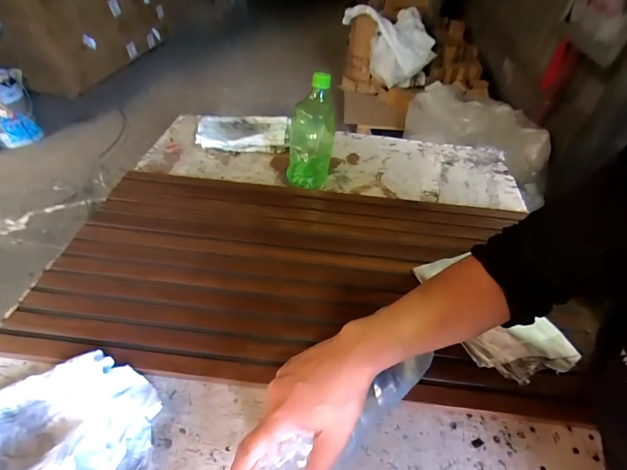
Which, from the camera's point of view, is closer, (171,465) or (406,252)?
(171,465)

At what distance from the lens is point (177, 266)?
1.668ft

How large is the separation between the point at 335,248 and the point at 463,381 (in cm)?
25.4

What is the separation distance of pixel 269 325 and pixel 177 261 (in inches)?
7.11

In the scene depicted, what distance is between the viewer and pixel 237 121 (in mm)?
823

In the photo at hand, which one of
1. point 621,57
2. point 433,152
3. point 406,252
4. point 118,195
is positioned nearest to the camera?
point 406,252

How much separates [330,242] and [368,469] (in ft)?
1.015

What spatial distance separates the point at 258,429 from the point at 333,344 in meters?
0.090

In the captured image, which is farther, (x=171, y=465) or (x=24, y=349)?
(x=24, y=349)

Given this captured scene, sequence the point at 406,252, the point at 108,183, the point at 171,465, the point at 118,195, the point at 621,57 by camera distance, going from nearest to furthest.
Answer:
the point at 171,465
the point at 406,252
the point at 118,195
the point at 621,57
the point at 108,183

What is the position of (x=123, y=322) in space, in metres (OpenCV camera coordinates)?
(-0.242, 0.112, 0.436)

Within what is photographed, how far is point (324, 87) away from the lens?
23.20 inches

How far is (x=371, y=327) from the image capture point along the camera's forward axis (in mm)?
301

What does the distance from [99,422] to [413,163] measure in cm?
72.9

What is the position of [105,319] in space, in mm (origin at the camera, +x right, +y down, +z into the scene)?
(-267, 109, 439)

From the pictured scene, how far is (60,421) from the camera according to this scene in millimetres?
368

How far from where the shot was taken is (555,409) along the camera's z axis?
0.397m

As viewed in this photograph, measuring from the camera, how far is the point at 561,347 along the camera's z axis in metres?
0.446

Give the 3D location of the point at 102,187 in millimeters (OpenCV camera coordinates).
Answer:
(-1233, -279, 1991)

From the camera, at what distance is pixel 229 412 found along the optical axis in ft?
1.270

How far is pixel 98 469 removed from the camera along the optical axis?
0.336 meters

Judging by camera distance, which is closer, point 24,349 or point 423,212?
point 24,349

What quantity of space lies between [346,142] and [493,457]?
2.174 ft
